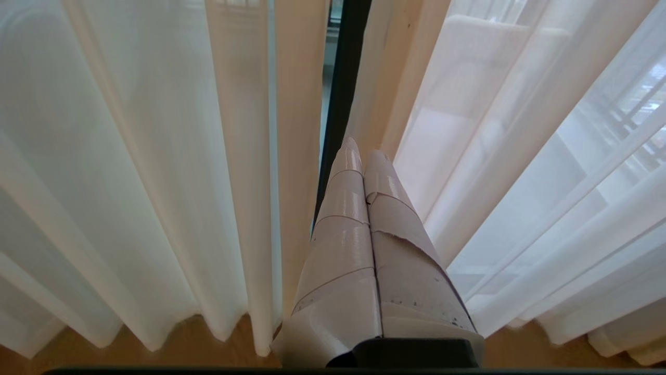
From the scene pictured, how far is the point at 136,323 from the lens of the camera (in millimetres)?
1006

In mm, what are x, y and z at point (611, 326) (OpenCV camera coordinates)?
(1027, 496, 1232)

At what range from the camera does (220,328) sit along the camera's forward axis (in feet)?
3.65

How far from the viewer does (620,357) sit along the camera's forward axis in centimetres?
131.8

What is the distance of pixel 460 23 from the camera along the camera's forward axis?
0.49 meters

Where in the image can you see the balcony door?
[344,78]

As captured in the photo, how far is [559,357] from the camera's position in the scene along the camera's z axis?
1300 mm

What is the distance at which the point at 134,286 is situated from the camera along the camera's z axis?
3.099 ft

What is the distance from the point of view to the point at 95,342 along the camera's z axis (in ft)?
3.52

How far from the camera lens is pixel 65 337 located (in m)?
1.10
